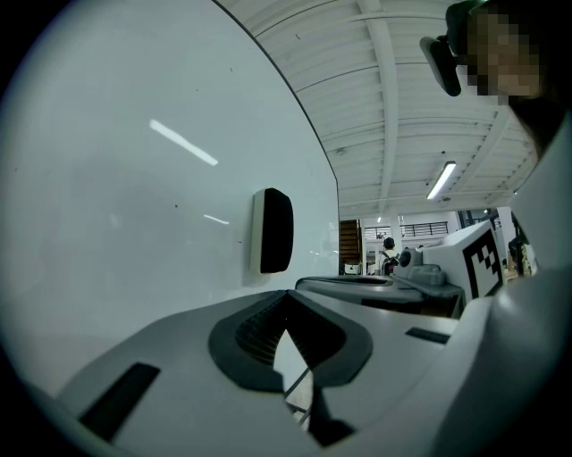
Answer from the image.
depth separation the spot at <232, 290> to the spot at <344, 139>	184.3 centimetres
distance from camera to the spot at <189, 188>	10.8 centimetres
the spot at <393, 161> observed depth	203.1 centimetres
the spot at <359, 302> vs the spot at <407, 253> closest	the spot at <359, 302>
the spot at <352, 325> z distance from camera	5.6 centimetres
